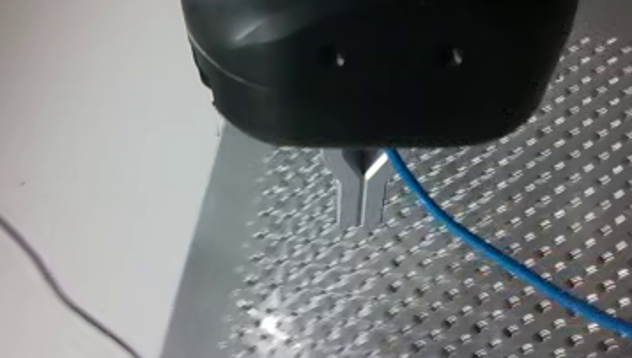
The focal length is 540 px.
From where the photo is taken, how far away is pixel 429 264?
397 mm

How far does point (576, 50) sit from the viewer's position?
44.9 cm

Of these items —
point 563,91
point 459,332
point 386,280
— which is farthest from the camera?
point 563,91

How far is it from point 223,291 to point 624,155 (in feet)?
1.050

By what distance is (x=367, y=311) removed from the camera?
0.391 meters

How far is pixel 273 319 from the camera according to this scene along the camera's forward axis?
403mm

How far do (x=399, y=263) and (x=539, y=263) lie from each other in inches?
3.86

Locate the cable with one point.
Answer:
[503, 263]

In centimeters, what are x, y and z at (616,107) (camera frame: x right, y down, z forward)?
(23.2, -5.5, 41.9)

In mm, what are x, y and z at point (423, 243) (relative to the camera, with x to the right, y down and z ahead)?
(81, 49, 404)

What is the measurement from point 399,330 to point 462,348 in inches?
1.75

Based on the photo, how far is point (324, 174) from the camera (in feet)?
1.471

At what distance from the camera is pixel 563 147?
1.356 ft

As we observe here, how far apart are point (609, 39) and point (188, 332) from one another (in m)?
0.413

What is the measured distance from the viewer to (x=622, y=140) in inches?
15.98

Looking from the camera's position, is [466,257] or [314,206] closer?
[466,257]

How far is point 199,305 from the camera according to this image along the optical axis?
42.1 centimetres

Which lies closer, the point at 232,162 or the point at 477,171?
the point at 477,171
